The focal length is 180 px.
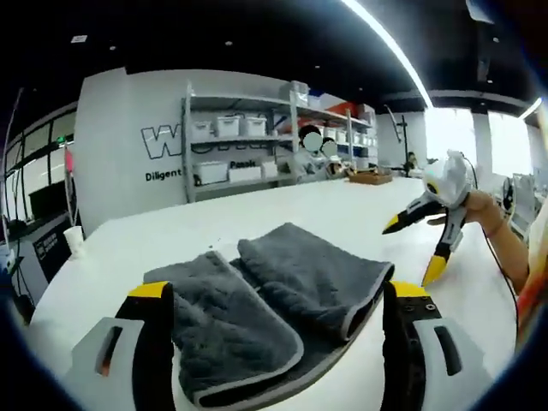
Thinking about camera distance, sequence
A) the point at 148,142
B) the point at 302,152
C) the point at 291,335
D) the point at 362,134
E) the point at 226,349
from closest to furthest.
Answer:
the point at 226,349, the point at 291,335, the point at 302,152, the point at 148,142, the point at 362,134

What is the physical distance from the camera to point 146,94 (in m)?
1.726

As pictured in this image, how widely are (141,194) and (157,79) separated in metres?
1.732

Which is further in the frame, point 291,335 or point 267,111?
point 267,111

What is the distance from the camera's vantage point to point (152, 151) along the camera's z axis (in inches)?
78.57

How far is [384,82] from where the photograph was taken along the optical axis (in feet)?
9.982

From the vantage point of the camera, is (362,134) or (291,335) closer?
(291,335)

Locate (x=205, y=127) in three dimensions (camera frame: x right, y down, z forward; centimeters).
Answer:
(-89.1, -95.9, 196.8)

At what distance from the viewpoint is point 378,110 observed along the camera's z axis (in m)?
4.847

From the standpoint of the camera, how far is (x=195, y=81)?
2.117m

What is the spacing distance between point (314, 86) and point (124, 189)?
4188mm

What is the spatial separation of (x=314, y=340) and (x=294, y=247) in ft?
0.523

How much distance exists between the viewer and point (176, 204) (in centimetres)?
231.7

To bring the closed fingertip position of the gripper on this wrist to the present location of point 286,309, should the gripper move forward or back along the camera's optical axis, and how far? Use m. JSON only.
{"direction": "forward", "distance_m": 0.057}

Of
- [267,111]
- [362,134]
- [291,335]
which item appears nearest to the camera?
[291,335]

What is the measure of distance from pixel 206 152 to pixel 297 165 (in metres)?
1.549

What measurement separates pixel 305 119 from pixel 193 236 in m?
3.519

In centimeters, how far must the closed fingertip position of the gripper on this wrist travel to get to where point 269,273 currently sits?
11.4

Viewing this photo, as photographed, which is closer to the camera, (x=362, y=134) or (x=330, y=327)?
(x=330, y=327)

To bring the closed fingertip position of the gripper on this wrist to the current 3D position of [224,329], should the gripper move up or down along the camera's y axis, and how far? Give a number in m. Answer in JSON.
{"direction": "down", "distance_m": 0.072}

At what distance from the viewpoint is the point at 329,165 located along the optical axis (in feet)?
5.292

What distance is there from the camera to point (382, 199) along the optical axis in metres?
0.706

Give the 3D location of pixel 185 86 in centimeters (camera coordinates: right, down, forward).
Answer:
(-138.6, -177.8, 205.0)

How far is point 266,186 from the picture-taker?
9.969ft

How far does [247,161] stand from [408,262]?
2.832 meters

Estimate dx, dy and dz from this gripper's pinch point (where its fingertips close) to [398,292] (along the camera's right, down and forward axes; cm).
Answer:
(6.8, -0.3, -5.1)

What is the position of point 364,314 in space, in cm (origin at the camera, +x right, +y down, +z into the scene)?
(10.0, 12.6, 16.4)
